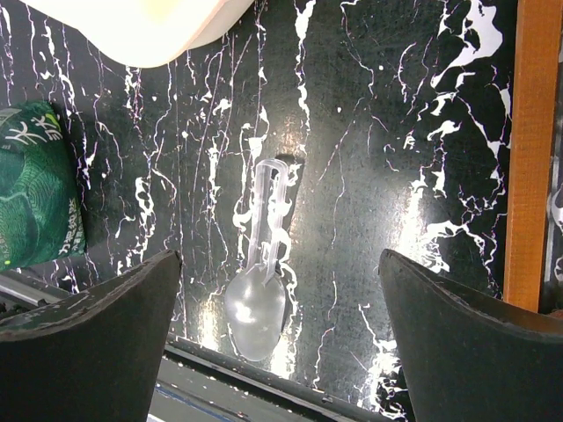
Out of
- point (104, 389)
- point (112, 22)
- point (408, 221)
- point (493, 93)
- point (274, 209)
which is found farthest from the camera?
point (274, 209)

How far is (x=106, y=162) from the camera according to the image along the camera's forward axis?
0.401 metres

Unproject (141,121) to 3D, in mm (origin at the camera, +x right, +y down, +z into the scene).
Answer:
(-152, -98, 362)

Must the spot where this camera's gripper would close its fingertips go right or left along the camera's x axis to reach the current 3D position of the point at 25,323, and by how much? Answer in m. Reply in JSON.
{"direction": "left", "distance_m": 0.054}

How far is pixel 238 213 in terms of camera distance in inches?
13.59

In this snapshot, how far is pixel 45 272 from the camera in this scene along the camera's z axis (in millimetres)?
524

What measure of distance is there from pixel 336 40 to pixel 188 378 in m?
0.434

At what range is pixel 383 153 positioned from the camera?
0.273 m

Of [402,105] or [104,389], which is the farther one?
[402,105]

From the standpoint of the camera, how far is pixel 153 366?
118 mm

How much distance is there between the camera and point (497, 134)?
0.237m

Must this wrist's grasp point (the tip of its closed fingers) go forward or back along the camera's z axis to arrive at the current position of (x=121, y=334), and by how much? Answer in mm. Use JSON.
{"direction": "back", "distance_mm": 54}

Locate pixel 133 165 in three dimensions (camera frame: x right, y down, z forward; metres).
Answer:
(-0.170, -0.055, 0.385)

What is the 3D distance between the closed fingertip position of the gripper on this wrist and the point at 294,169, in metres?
0.169

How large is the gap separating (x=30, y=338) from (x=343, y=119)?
255 mm

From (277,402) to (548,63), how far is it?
1.334 feet

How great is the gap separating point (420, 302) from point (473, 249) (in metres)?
0.190

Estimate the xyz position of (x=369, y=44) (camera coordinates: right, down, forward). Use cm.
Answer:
(6.2, -12.6, 25.4)

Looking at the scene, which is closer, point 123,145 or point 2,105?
point 123,145

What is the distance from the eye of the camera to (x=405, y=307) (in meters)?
0.119

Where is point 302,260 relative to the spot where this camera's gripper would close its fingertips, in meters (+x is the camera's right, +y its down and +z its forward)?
(0.018, 0.025, 0.183)

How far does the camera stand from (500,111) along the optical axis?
0.233 metres

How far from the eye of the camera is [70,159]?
1.391 feet

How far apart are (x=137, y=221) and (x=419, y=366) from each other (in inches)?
14.67

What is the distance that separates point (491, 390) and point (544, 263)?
210 millimetres

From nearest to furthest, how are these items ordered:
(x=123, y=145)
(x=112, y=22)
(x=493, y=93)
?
(x=112, y=22)
(x=493, y=93)
(x=123, y=145)

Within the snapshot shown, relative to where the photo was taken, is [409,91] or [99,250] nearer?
[409,91]
